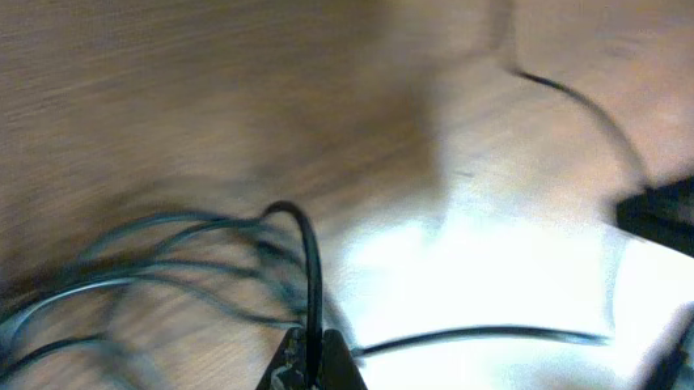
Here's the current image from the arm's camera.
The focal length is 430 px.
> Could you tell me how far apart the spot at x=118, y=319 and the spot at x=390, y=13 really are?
about 20.6 cm
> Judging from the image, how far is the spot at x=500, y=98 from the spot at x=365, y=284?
about 16.7 cm
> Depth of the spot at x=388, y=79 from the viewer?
about 24.0 cm
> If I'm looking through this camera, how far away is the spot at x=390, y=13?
about 24.2 cm
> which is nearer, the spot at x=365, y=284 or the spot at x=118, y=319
the spot at x=118, y=319
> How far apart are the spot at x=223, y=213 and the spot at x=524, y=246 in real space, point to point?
about 23.2 cm
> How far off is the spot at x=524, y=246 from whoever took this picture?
about 32.0 cm
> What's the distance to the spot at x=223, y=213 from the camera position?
about 18.3 cm
